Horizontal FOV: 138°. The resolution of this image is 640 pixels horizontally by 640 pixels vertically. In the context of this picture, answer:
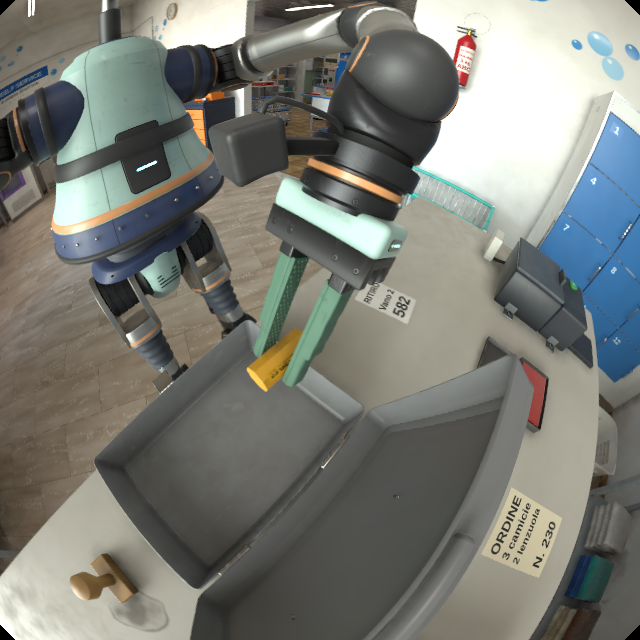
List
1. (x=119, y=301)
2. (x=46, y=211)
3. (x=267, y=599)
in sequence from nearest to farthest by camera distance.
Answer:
(x=267, y=599) → (x=119, y=301) → (x=46, y=211)

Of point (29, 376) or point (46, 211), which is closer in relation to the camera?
point (29, 376)

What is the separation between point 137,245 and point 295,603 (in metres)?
0.617

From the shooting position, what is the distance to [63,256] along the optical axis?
30.0 centimetres

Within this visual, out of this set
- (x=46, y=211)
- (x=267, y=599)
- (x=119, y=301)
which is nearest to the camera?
(x=267, y=599)

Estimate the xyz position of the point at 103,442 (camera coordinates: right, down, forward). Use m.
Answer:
(-1.085, 0.614, 0.922)

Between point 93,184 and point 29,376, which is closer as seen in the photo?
point 93,184

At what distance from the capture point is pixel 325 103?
9.384 feet

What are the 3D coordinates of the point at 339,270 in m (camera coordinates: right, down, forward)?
(0.011, -0.028, 0.149)

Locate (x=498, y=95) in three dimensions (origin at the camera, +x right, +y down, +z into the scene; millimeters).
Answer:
(1121, -1409, 970)

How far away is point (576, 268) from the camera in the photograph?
0.997m

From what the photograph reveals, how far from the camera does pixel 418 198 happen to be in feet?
2.200

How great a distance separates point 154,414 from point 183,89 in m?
0.483

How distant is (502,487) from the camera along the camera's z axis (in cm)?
7.3

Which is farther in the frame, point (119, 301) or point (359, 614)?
point (119, 301)

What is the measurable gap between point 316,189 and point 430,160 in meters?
2.017

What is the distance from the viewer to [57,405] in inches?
37.61

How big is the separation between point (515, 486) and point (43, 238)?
413.5 centimetres

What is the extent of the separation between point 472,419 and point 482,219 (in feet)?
6.658

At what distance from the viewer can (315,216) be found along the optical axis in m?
0.147

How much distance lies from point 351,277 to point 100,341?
176.9cm

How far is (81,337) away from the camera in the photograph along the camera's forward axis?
124.1 cm

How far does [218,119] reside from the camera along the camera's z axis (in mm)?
2213
